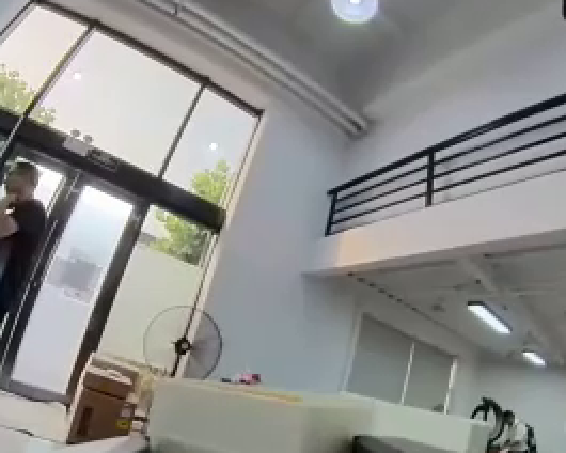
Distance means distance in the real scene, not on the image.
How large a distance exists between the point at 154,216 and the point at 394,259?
260.5 centimetres

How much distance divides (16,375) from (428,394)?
6.220 meters

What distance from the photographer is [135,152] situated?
3523 mm

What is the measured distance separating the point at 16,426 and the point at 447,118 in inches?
198.52

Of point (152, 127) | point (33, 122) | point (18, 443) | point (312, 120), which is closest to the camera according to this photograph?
point (18, 443)

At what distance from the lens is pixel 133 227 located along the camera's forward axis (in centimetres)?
331.4

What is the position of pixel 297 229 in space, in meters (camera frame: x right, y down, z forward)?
(0.195, 0.038, 4.201)

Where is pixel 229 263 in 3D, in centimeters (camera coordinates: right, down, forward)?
(-59.7, 41.3, 354.8)

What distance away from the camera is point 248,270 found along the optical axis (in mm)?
3663

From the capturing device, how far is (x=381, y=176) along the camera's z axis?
399.2cm

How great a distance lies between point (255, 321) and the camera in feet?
11.590

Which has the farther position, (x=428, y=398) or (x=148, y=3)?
(x=428, y=398)

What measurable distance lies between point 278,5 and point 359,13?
4.684 feet

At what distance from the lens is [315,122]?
192.26 inches

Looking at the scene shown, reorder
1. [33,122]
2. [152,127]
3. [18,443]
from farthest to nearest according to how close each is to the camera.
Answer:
[152,127], [33,122], [18,443]

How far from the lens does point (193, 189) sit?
3848 millimetres

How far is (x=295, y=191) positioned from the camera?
171.06 inches

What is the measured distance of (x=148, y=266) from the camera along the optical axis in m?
3.338

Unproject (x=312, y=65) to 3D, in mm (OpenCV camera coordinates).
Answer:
(464, -2414, 4692)

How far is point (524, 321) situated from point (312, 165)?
12.029 ft

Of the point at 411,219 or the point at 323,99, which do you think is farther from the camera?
the point at 323,99

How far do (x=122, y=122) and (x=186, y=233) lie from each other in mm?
1536

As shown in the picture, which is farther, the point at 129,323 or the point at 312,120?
the point at 312,120
